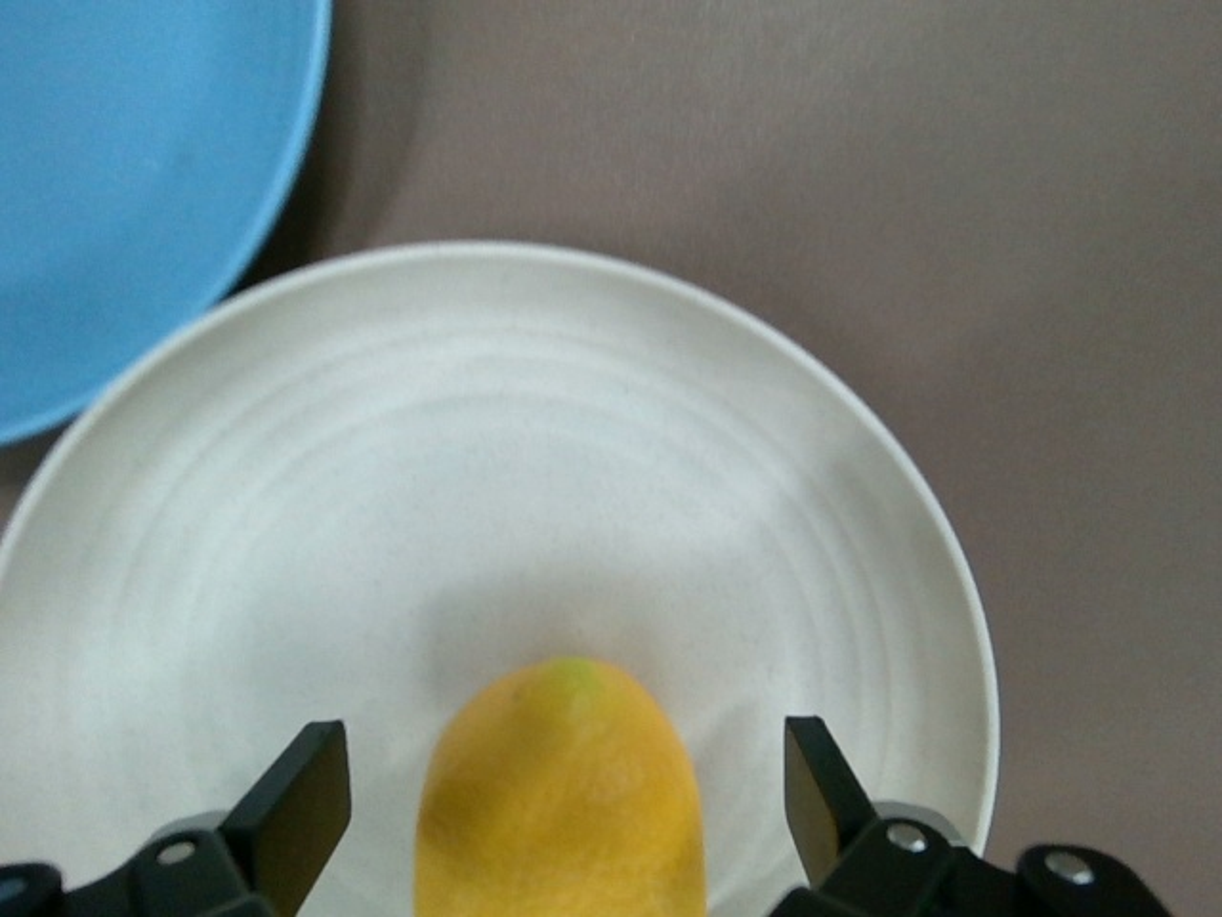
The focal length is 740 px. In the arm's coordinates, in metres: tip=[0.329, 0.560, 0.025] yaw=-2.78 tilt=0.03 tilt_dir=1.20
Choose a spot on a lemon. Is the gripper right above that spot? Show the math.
Lemon: pixel (558, 791)
Going straight down, the gripper lands at: (567, 730)
Offset right in the image ≈ 0.000 m
Offset up in the image ≈ -0.004 m
Image right, in the arm's axes = (cos(yaw), sin(yaw)) = (cos(-2.78), sin(-2.78)) = (-0.935, -0.354)
Image up, in the arm's axes = (-sin(yaw), cos(yaw)) = (0.354, -0.935)
Move = offset right · image right + offset up · image up = 0.000 · (-0.935, -0.354) + (-0.004) · (0.354, -0.935) = (-0.001, 0.004) m
Target = tip + move = (0.329, 0.560) + (-0.001, 0.004) = (0.328, 0.564) m
Distance to move = √((-0.001)² + 0.004²) = 0.004 m
Lined up (within 0.02 m)? 0.004 < 0.02, so yes
